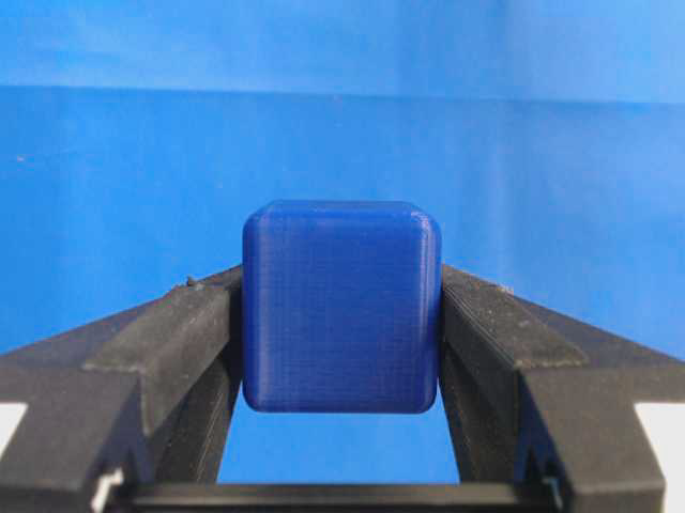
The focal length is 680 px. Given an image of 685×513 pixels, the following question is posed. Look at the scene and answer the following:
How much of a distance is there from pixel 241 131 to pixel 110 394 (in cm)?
27.3

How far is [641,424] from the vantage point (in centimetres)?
8.6

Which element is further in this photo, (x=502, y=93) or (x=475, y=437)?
(x=502, y=93)

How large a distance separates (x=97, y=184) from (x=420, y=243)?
25.8cm

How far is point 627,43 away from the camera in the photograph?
361 millimetres

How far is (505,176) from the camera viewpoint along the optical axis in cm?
35.7

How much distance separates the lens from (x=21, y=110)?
345mm

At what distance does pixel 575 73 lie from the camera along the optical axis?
360 millimetres

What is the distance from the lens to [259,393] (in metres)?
0.130

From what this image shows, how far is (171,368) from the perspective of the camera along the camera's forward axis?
0.337 feet

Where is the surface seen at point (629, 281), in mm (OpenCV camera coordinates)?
(158, 16, 359)

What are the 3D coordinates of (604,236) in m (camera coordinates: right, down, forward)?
(0.144, -0.008, 0.359)

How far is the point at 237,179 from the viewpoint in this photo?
350mm

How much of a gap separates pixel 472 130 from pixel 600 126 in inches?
2.72

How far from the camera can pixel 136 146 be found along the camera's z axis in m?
0.348

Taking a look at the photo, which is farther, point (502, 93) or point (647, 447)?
point (502, 93)

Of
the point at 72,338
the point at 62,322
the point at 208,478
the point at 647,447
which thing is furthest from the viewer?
the point at 62,322

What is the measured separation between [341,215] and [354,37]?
24.9 cm

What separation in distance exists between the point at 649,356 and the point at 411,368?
4.5 centimetres

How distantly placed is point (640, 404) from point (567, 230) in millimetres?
285

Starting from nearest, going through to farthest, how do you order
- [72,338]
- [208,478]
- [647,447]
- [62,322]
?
1. [647,447]
2. [72,338]
3. [208,478]
4. [62,322]

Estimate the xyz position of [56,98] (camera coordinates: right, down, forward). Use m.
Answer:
(-0.140, -0.078, 0.346)

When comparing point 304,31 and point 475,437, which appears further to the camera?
point 304,31
